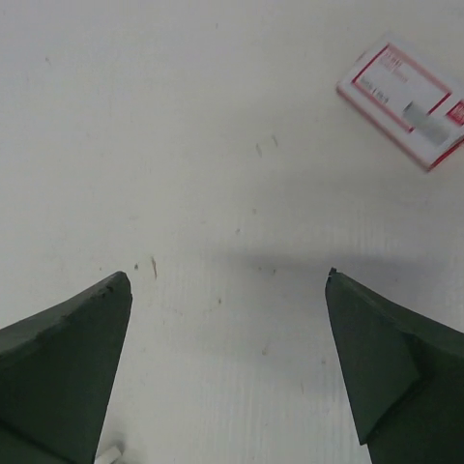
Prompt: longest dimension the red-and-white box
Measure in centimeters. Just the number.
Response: 7.2

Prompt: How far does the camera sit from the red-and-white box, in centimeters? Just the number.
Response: 19.0

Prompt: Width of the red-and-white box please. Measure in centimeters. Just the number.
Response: 4.0

